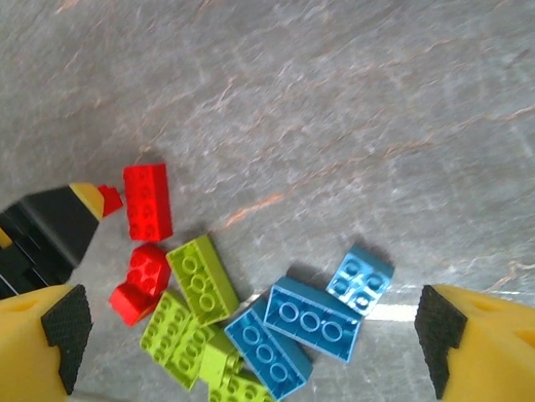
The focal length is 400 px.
[request] Given that the light blue lego at 361,279 won't move, must the blue brick at 279,363 go left or right to reach it?
[reply] Right.
[request] Within the camera frame, is the blue brick at 279,363 situated up or down from the light blue lego at 361,279?
[reply] Down.
[request] Is the 67 mm opening of the gripper wide enough for the light blue lego at 361,279?
[reply] Yes.
